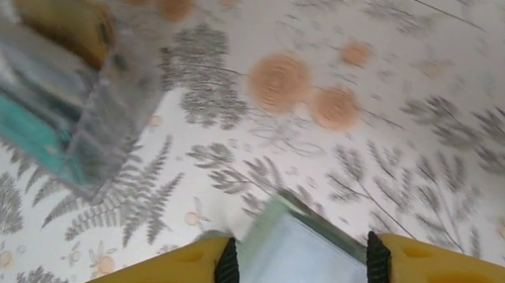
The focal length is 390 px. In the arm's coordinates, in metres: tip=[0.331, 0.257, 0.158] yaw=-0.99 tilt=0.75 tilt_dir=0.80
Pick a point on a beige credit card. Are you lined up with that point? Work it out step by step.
Beige credit card: at (67, 14)
Going straight down, the gripper lands at: (349, 233)
Gap right in the image: about -0.151 m
Gap up in the image: about 0.125 m
Image right, in the arm's axes = (cos(yaw), sin(yaw)) = (cos(-0.99), sin(-0.99)) = (0.549, -0.836)
Image up, in the arm's axes = (-sin(yaw), cos(yaw)) = (0.836, 0.549)
Move = gap right * image right + gap up * image up = -0.151 * (0.549, -0.836) + 0.125 * (0.836, 0.549) = (0.022, 0.195) m
New position = tip + move = (0.331, 0.257) + (0.022, 0.195) = (0.353, 0.452) m
Length of the move = sqrt(0.022^2 + 0.195^2) = 0.196 m
Lined up (within 0.02 m)? 0.196 >= 0.02, so no
